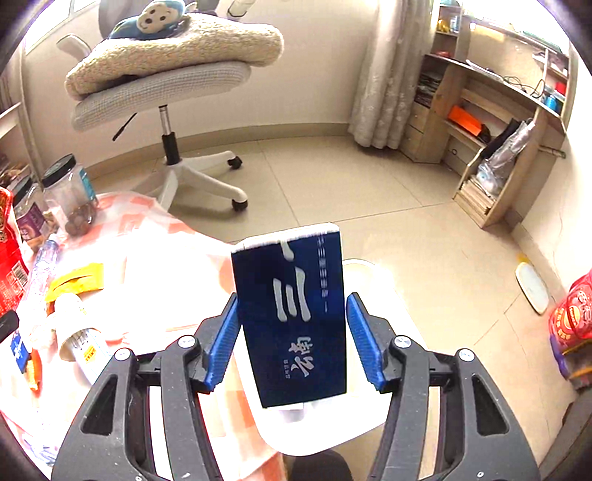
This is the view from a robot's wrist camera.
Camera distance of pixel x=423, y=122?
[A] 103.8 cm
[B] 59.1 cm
[A]
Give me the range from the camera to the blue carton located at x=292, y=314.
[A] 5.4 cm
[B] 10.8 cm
[B]
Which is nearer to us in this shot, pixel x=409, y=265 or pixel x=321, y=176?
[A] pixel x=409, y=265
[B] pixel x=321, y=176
[A]
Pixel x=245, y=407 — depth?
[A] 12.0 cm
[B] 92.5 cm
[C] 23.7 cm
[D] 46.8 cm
[C]
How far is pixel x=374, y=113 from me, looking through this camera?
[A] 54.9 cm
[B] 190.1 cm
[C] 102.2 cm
[C]
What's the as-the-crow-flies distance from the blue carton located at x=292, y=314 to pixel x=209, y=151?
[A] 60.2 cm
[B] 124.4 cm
[B]
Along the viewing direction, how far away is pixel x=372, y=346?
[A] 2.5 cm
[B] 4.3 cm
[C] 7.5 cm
[C]
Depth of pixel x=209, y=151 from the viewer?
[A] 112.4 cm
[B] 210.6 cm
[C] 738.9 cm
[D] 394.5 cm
[A]
